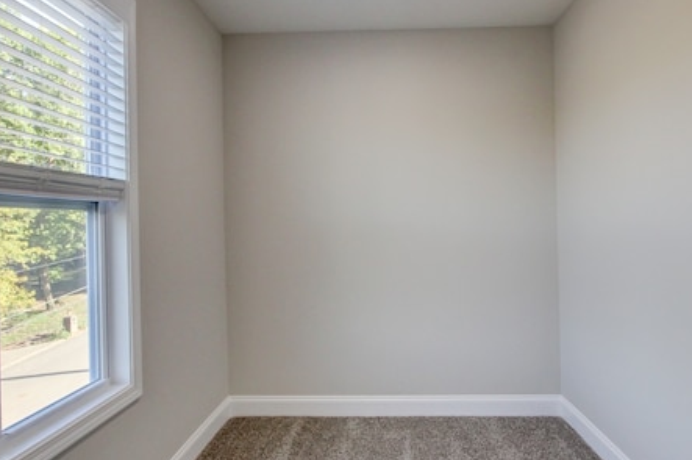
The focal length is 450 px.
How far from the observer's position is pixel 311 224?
292cm

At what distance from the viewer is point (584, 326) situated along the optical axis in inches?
98.3

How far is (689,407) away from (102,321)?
2.26 metres

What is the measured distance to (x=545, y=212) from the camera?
111 inches

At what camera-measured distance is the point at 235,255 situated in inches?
117

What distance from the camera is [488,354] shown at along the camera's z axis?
2.87 m

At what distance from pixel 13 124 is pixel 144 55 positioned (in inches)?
31.0

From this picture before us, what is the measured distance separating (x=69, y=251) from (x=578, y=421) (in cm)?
274

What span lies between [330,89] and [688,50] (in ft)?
6.22

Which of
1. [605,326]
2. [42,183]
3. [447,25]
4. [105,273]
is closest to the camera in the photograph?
[42,183]

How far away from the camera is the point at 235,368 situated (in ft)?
9.80

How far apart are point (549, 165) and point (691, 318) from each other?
1.40 meters

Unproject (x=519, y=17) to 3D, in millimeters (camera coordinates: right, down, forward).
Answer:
(1066, -1298, 2688)

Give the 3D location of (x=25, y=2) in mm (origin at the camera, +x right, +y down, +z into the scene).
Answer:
(-966, -688, 1377)

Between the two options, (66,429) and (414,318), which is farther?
(414,318)

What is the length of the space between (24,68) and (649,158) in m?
2.30

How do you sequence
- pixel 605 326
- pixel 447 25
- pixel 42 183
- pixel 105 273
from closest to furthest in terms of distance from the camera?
pixel 42 183, pixel 105 273, pixel 605 326, pixel 447 25

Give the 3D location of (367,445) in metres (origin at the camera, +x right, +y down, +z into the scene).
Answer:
(0.13, 1.21, 2.53)

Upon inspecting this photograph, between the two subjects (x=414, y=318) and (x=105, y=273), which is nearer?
(x=105, y=273)

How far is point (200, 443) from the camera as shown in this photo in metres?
2.50

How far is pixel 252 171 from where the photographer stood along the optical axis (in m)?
2.95

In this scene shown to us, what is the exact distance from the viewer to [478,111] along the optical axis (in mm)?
2828
